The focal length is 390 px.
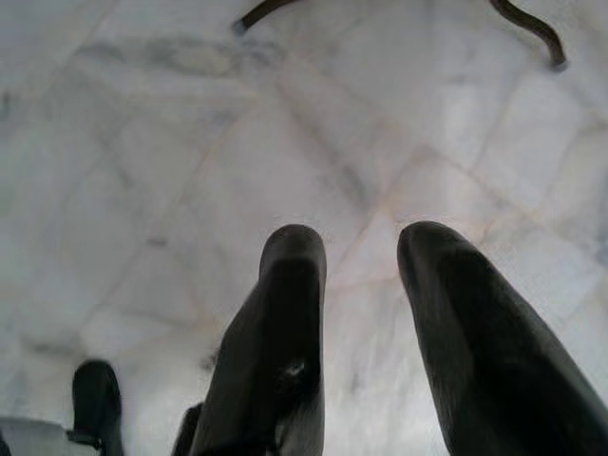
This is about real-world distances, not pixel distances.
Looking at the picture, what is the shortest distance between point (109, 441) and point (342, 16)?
0.859m

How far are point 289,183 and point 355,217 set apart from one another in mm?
131

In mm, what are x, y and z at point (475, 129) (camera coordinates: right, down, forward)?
(326, -186, 729)

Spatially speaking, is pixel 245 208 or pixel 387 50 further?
pixel 387 50

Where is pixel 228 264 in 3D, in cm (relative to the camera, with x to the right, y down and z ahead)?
(-13.1, 6.5, 65.7)

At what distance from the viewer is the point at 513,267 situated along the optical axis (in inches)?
27.10

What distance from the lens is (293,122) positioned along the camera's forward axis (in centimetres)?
69.4

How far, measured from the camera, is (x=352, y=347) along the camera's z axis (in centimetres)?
65.0

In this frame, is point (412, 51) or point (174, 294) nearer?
point (174, 294)

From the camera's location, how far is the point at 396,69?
0.758 metres

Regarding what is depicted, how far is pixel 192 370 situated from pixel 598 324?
0.721 meters

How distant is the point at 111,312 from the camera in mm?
636

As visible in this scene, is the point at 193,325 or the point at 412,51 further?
the point at 412,51

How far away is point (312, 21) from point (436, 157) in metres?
0.360

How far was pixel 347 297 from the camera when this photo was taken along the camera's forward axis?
65.9 cm

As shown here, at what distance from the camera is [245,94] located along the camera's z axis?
69.5 cm

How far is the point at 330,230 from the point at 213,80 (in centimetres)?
34.8

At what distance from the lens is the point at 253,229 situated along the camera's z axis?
66.5cm

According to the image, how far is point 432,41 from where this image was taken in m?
0.791

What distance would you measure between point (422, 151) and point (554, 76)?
0.342 m

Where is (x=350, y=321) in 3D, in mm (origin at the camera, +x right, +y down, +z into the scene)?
(77, 162, 655)
